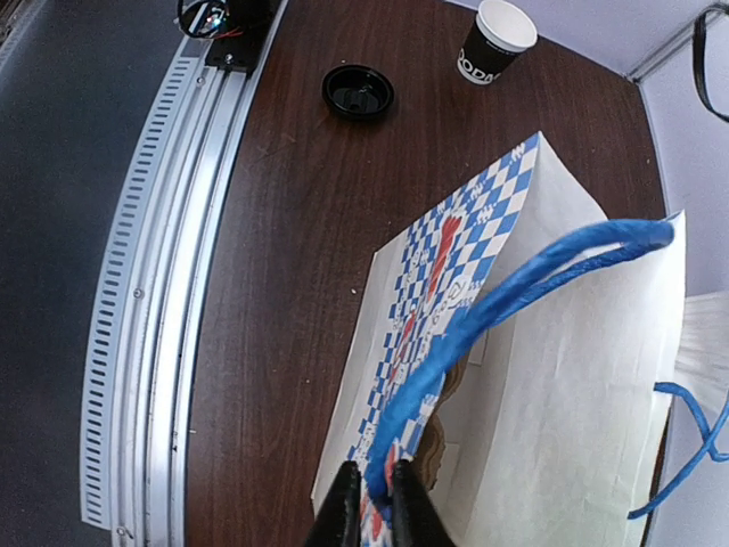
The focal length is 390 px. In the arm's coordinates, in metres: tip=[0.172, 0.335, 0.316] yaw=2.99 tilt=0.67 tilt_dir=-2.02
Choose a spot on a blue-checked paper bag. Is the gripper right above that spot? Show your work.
Blue-checked paper bag: at (451, 239)
Spot straight below the gripper: (307, 390)
Gap right in the image ≈ 0.061 m
Gap up in the image ≈ 0.094 m
Image right, in the arm's axes = (cos(yaw), sin(yaw)) = (cos(2.99), sin(2.99)) = (-0.989, 0.151)
Image up, in the arm's axes = (-sin(yaw), cos(yaw)) = (-0.151, -0.989)
Move = gap right × image right + gap up × image up = 0.061 × (-0.989, 0.151) + 0.094 × (-0.151, -0.989) = (-0.075, -0.084) m
Target = tip + move = (0.172, 0.335) + (-0.075, -0.084) = (0.097, 0.251) m
Distance to move = √((-0.075)² + (-0.084)²) = 0.113 m
Lined up (within 0.02 m)? 0.113 ≥ 0.02, so no
